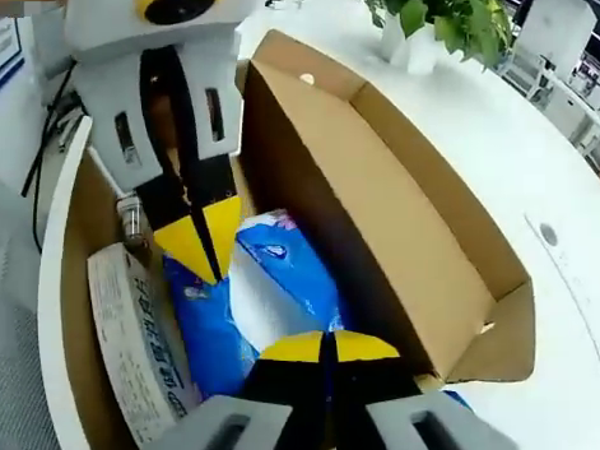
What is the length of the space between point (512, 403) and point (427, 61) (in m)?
0.617

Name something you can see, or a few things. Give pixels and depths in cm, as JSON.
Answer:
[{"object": "carton", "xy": [136, 341], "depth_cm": 10.7}, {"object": "pack", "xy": [252, 307], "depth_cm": 13.6}]

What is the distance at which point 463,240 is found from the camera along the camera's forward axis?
21.4 centimetres

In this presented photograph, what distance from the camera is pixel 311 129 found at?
0.587 ft

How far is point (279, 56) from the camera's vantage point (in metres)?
0.238

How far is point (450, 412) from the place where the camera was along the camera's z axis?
4.6cm

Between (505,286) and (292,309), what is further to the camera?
(505,286)

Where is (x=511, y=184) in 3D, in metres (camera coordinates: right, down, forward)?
(0.309, -0.057, 0.301)

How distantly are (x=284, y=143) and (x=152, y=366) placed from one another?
0.531ft

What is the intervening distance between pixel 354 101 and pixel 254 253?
0.855ft

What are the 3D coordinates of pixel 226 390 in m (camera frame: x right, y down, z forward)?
(-0.039, 0.083, 0.113)

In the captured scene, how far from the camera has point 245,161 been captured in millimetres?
262

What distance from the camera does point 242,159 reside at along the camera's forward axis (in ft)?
0.863

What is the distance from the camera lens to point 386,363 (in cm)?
7.8

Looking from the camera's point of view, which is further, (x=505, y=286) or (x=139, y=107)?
(x=505, y=286)

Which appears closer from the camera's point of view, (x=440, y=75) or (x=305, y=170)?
(x=305, y=170)

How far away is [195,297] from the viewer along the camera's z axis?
0.442 ft

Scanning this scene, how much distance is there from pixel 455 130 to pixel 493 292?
11.20 inches
